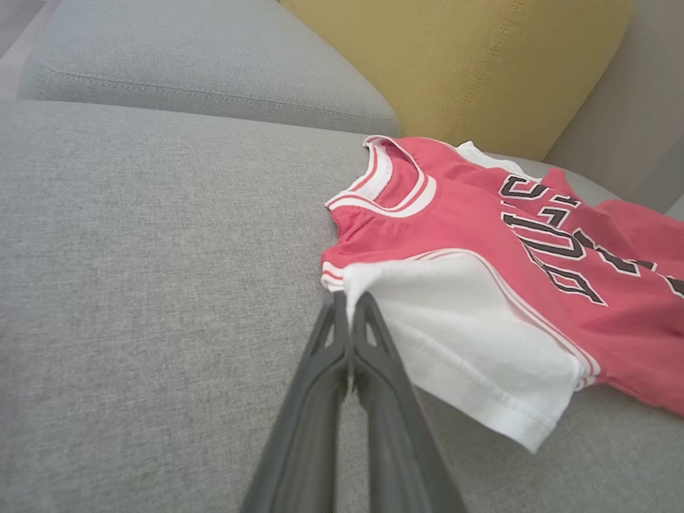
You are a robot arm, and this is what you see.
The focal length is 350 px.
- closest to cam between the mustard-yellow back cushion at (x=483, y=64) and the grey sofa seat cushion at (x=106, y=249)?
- Between the mustard-yellow back cushion at (x=483, y=64) and the grey sofa seat cushion at (x=106, y=249), the one more in the foreground is the grey sofa seat cushion.
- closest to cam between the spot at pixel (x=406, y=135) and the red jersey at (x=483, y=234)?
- Between the spot at pixel (x=406, y=135) and the red jersey at (x=483, y=234), the one more in the foreground is the red jersey at (x=483, y=234).
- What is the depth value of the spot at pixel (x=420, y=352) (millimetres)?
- Measured from the camera, the spot at pixel (x=420, y=352) is 120 millimetres away.
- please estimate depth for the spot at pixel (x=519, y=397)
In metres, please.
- The distance between the lens and the spot at pixel (x=519, y=397) is 0.129 metres.
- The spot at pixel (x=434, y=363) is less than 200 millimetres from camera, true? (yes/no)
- yes
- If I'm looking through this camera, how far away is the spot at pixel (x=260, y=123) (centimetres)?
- The spot at pixel (x=260, y=123) appears at a camera distance of 33.3 centimetres.
